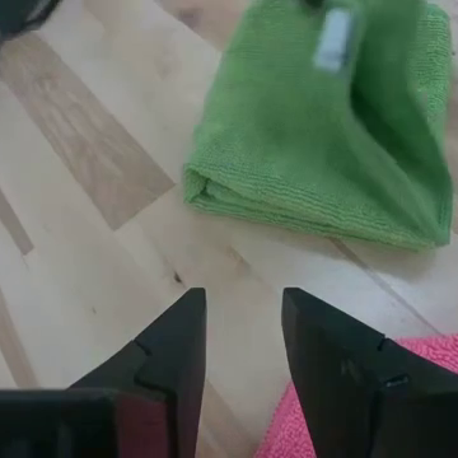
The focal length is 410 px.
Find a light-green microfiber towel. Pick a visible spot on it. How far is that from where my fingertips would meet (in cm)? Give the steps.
Where the fingertips would meet: at (244, 301), depth ≈ 10.9 cm
Light-green microfiber towel: at (318, 160), depth ≈ 20.0 cm
Ahead = object depth - fingertip depth = 20.0 - 10.9 = 9.1 cm
Right of the fingertips ≈ 4.5 cm
Down from the fingertips ≈ -5.3 cm
Distance = sqrt(ahead^2 + right^2 + down^2) = sqrt(9.1^2 + 4.5^2 + (-5.3)^2) = 11.5 cm
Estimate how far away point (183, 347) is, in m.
0.07
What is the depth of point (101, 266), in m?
0.23
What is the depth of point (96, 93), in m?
0.30
